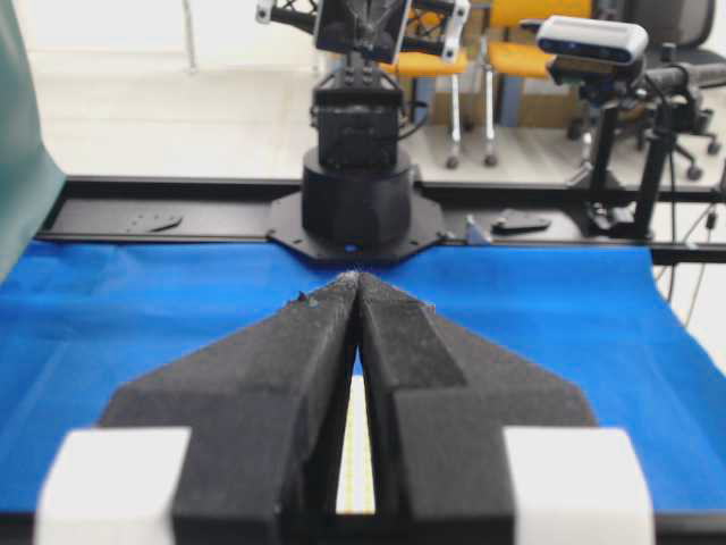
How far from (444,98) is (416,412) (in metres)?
3.542

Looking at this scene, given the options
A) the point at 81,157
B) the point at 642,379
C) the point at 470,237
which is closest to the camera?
the point at 642,379

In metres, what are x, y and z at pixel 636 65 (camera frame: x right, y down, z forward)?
(0.261, -0.185, 0.655)

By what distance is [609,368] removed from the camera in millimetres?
573

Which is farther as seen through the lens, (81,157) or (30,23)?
(30,23)

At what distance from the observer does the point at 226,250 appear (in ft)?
2.414

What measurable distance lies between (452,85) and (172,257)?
2918 mm

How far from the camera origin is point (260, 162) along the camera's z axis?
330.5cm

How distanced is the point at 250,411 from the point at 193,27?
4579 millimetres

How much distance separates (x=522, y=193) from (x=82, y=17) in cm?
425.0

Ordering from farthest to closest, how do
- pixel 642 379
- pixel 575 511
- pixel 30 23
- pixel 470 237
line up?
pixel 30 23
pixel 470 237
pixel 642 379
pixel 575 511

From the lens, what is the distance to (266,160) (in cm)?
333.6

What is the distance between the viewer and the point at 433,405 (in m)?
0.089

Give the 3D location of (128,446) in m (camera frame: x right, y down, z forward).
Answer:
(-0.024, 0.019, 0.078)

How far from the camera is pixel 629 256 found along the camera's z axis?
27.28 inches

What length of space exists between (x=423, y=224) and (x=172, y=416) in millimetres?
654

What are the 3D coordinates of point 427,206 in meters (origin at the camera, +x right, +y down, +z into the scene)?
(0.082, -0.066, 0.770)

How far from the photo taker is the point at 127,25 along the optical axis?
4.405m

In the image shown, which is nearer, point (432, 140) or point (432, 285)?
point (432, 285)

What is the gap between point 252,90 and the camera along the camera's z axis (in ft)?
14.108

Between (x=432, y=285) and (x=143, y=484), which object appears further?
(x=432, y=285)

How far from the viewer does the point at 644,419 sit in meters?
0.520

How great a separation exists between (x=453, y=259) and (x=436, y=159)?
8.746ft
